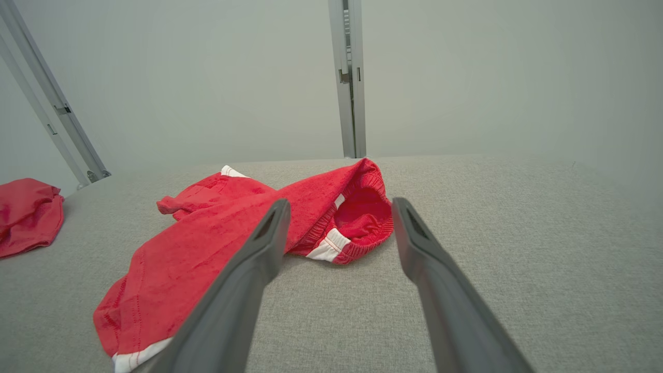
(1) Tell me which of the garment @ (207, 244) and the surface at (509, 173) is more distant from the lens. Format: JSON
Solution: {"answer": "surface at (509, 173)"}
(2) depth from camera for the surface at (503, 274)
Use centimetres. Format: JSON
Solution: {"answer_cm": 24.1}
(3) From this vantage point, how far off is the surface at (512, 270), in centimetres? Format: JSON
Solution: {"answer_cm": 24.4}
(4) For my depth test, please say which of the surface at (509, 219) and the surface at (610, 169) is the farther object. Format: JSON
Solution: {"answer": "surface at (610, 169)"}
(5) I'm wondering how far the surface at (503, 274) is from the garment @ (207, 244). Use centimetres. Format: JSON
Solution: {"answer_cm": 29.8}
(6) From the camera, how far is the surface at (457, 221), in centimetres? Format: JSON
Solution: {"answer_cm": 31.0}
